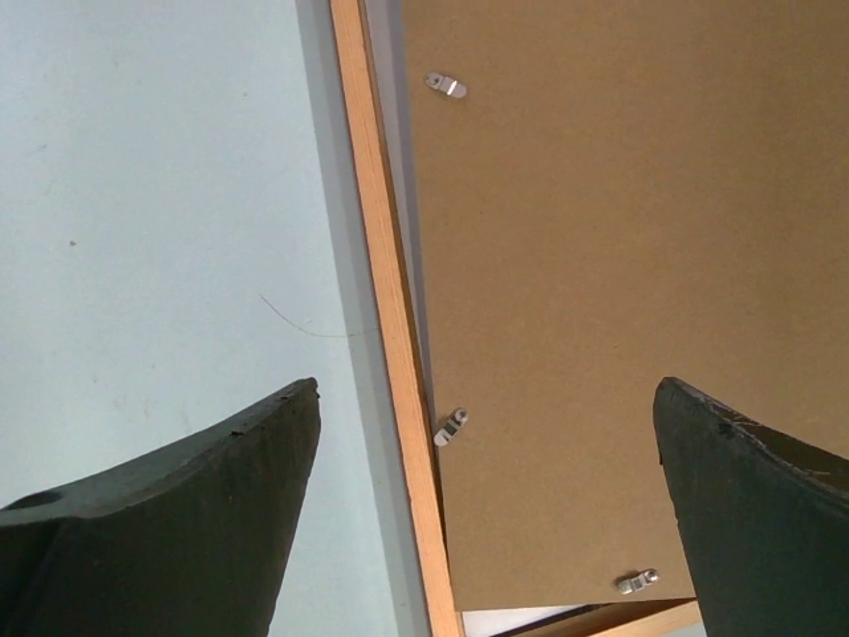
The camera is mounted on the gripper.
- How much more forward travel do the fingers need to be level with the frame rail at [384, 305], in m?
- About 0.128 meters
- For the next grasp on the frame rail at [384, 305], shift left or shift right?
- Left
